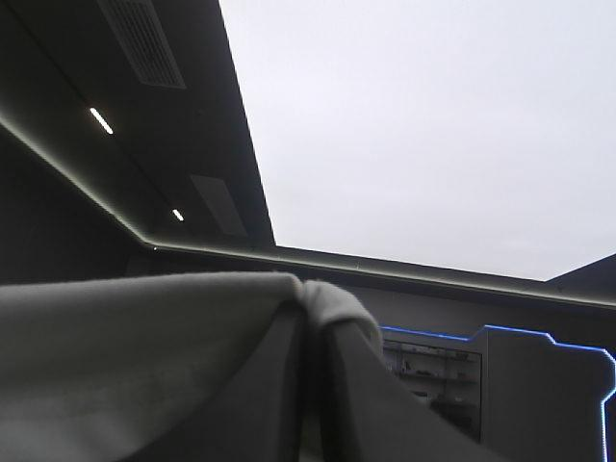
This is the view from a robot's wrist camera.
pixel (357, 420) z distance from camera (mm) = 70
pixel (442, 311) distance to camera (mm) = 4263
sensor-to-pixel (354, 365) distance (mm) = 87
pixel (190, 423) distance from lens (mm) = 68
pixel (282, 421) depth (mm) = 69
